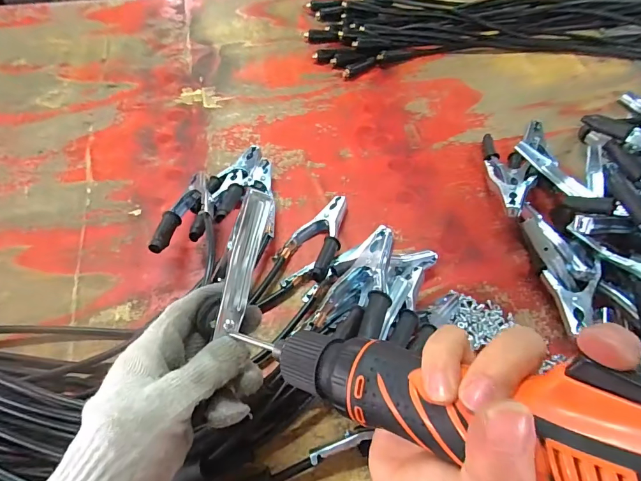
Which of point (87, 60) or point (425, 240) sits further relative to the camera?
point (87, 60)

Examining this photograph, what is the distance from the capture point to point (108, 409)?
21.3 cm

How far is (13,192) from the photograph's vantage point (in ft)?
1.812

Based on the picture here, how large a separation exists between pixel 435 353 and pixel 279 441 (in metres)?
0.294

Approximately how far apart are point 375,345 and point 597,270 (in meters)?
0.407

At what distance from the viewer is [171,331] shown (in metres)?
0.250

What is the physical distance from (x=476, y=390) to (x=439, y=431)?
0.075 ft

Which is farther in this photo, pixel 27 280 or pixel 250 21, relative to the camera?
pixel 250 21

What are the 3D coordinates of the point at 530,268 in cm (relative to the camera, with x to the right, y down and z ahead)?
(28.4, 3.8, 50.7)

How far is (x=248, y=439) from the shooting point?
0.353 metres

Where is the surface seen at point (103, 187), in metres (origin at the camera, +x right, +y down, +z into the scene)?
(-0.332, -0.081, 0.568)

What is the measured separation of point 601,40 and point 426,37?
0.389m

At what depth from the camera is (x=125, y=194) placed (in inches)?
22.08

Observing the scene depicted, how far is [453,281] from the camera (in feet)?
1.605

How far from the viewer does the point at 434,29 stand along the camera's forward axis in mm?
808

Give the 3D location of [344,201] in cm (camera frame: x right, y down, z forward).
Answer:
(3.4, -5.6, 53.1)

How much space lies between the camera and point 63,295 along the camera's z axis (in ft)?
1.538

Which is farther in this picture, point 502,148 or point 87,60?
point 87,60

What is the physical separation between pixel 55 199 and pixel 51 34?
0.472 m

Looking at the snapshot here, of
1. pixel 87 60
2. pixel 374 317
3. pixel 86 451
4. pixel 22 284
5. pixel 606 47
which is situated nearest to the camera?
pixel 86 451

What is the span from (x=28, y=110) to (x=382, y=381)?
0.805 meters

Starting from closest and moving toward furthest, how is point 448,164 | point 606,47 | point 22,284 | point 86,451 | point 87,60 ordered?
point 86,451 < point 22,284 < point 448,164 < point 87,60 < point 606,47

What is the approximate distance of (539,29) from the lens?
2.637 feet
